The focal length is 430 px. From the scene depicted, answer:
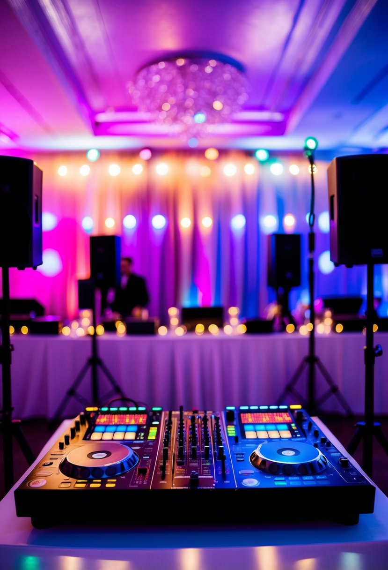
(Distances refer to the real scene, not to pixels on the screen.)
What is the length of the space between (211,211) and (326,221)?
5.86 ft

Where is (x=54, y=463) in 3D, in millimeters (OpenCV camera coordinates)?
(-345, 440, 1054)

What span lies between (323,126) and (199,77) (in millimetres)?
1906

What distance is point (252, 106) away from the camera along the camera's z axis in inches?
205

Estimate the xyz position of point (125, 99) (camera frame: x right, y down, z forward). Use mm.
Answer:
(-788, -2140, 4918)

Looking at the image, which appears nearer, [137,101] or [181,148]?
[137,101]

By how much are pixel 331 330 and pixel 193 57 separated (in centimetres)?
288

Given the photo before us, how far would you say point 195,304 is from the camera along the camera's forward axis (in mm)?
6438

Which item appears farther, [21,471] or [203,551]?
[21,471]

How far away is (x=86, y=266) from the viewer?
6.43 m

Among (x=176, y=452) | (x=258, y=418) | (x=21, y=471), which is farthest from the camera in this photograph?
(x=21, y=471)

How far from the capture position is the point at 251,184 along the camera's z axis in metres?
6.43

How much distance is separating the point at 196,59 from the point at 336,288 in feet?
13.3

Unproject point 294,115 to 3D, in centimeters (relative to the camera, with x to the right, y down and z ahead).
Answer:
(118, -200, 502)

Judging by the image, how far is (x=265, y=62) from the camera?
4102 millimetres

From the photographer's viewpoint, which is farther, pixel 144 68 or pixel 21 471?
pixel 144 68

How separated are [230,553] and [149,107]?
4.17 m

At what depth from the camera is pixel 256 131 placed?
555 centimetres

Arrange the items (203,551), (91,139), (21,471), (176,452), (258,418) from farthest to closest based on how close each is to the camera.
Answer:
1. (91,139)
2. (21,471)
3. (258,418)
4. (176,452)
5. (203,551)

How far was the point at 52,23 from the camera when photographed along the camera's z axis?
11.0 ft

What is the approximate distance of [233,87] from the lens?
162 inches

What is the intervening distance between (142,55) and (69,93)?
0.82 meters

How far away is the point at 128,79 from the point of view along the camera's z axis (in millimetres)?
4422
